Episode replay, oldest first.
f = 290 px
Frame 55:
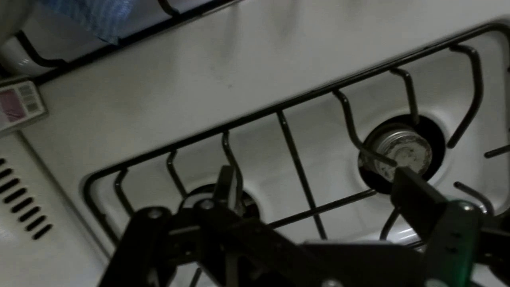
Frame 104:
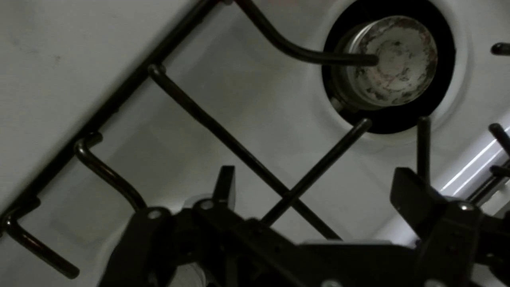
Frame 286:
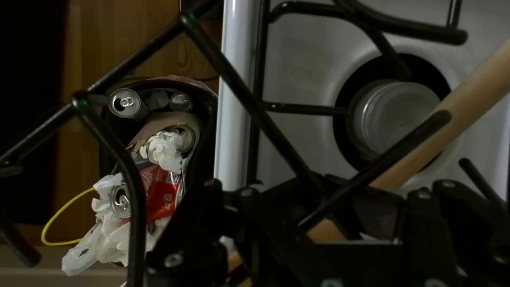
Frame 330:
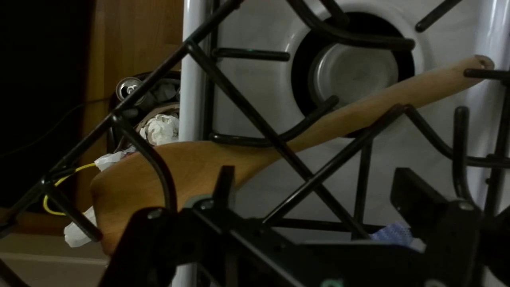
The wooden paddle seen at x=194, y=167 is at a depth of 0.191 m.
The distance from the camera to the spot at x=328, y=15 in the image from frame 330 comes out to 0.231 m.
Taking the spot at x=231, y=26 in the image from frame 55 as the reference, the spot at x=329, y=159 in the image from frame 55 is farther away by 0.080 m.
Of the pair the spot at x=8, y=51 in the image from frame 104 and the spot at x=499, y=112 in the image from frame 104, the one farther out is the spot at x=499, y=112 in the image from frame 104.
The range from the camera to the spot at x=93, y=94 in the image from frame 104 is 0.175 m.
